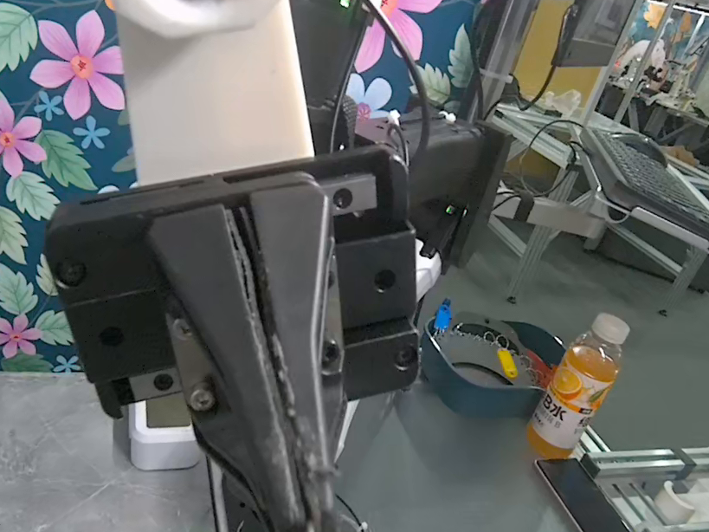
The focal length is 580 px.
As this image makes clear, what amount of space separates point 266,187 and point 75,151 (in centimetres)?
56.6

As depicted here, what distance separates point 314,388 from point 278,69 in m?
0.087

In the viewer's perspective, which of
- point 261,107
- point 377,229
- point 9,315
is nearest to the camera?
point 261,107

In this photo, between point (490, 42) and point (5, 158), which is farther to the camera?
point (490, 42)

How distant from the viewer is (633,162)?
75.9cm

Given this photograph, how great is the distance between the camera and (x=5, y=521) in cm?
50.1

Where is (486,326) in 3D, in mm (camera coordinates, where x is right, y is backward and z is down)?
(205, -939, 93)

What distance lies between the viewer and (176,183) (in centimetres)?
16.1

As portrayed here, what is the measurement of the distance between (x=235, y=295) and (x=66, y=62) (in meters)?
0.570

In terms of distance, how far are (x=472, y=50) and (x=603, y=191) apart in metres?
0.216

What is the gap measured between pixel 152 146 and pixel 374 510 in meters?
0.564

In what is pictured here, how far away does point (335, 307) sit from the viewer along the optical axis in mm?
139

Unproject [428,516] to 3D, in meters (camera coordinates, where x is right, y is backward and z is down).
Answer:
(0.082, -0.656, 0.270)

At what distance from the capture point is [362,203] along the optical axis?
178 millimetres

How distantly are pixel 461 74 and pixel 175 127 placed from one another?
628mm

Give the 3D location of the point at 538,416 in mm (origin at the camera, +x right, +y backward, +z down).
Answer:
(250, -808, 197)

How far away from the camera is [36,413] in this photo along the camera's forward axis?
2.025 feet

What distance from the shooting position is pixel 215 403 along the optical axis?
0.150 metres

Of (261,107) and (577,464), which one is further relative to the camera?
(577,464)

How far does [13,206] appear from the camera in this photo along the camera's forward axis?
637mm

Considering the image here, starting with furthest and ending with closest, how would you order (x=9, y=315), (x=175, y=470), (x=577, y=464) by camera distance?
(x=577, y=464) > (x=9, y=315) > (x=175, y=470)

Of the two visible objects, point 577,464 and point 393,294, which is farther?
point 577,464

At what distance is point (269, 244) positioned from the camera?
14.2 cm
